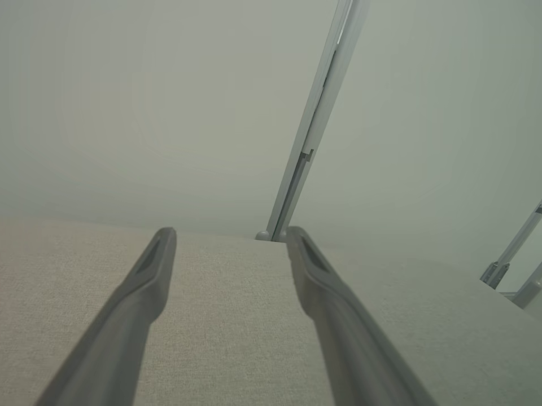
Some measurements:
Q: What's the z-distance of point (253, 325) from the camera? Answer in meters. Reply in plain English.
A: The distance from the camera to point (253, 325) is 0.305 meters.
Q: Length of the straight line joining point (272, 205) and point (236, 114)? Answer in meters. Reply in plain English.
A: The distance separating point (272, 205) and point (236, 114) is roughly 0.277 meters.
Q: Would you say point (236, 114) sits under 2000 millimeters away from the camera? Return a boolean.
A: True
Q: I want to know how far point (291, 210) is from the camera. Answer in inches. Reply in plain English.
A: From where the picture was taken, point (291, 210) is about 33.2 inches away.
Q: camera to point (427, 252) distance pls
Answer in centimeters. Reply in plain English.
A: Seen from the camera, point (427, 252) lies at a depth of 107.6 centimeters.
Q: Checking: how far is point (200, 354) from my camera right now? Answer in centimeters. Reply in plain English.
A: Point (200, 354) has a depth from the camera of 25.1 centimeters.
